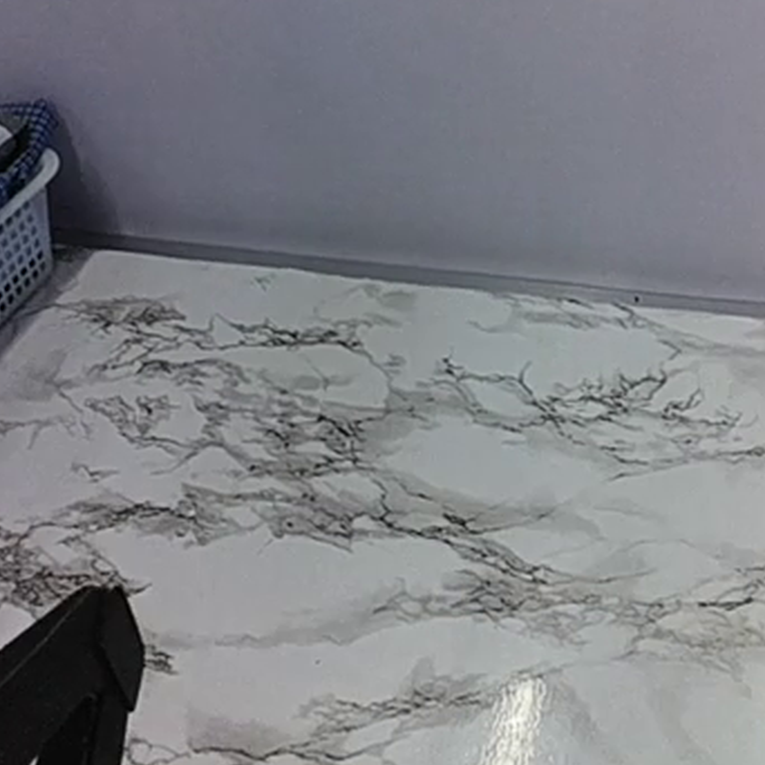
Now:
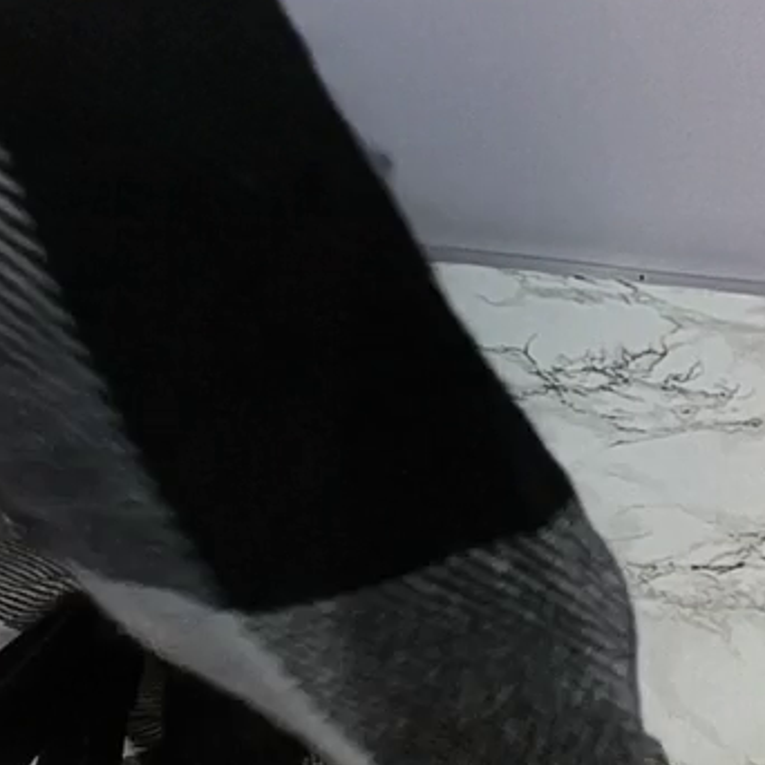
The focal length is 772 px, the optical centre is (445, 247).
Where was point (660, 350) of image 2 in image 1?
[660, 376]
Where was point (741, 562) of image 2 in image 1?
[749, 598]
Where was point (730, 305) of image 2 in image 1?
[728, 328]
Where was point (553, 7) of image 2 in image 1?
[550, 23]
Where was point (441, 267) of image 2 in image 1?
[430, 291]
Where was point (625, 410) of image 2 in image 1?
[625, 441]
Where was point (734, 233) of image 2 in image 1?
[732, 254]
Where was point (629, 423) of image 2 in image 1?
[630, 455]
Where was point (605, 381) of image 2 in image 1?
[603, 410]
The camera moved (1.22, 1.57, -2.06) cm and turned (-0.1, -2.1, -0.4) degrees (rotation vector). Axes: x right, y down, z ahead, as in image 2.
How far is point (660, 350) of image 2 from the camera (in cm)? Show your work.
Match in image 1: (660, 376)
Lens distortion: too large to triangulate
Depth ≈ 50.3 cm
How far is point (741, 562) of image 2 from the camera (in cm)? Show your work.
Match in image 1: (749, 598)
Lens distortion: too large to triangulate
Depth ≈ 37.6 cm
